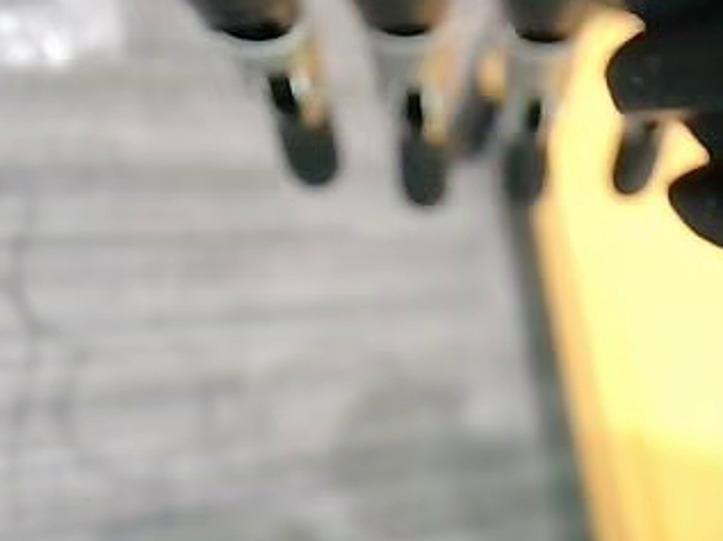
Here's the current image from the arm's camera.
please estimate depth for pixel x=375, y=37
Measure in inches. 5.3in.
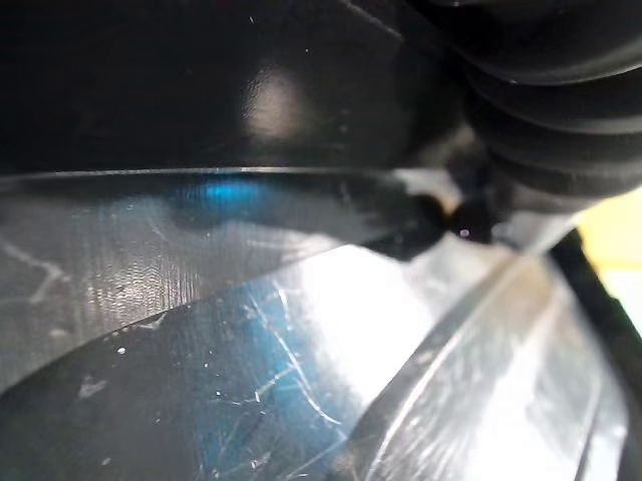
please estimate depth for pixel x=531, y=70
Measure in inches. 3.0in.
